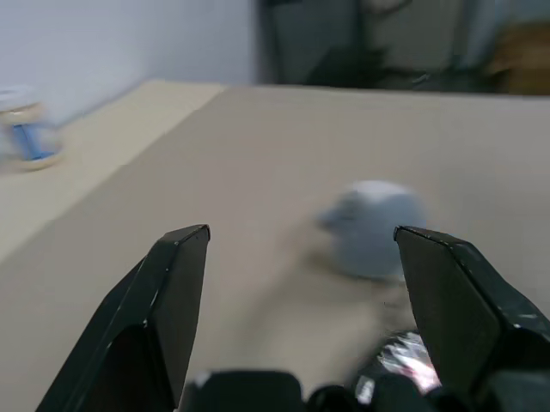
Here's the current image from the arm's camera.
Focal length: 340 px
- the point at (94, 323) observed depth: 6.1 cm
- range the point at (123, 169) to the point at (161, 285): 49.8 cm
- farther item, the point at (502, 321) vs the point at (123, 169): The point at (123, 169)
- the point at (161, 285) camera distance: 6.6 cm
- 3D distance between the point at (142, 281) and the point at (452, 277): 6.6 cm
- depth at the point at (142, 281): 6.7 cm
